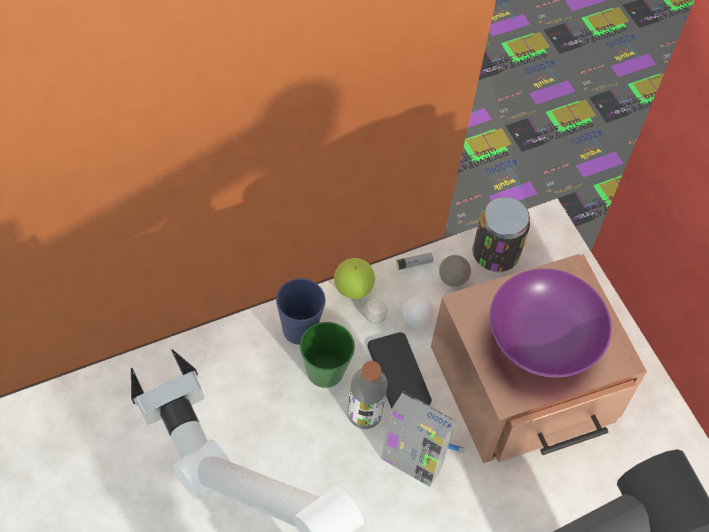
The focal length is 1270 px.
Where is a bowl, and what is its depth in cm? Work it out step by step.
Position in the image: (550, 323)
Opposite edges: (490, 323), (611, 323)
Apparent size = 611 - 490 = 121 px
Actual size ≈ 19.0 cm
Depth = focal length · actual size / apparent size = 1270 · 19.0 / 121 = 199.4 cm
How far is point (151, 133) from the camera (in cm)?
226.3
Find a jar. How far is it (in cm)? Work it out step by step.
Position in the image: (501, 234)
Opposite edges: (489, 270), (512, 198)
Apparent size = √((512 - 489)² + (270 - 198)²) = 76 px
Actual size ≈ 14.0 cm
Depth = focal length · actual size / apparent size = 1270 · 14.0 / 76 = 233.9 cm
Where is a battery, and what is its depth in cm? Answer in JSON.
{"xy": [415, 261], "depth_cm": 227.7}
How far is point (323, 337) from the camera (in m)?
2.145
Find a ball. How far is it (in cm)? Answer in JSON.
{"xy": [375, 310], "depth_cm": 219.3}
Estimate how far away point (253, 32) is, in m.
2.156
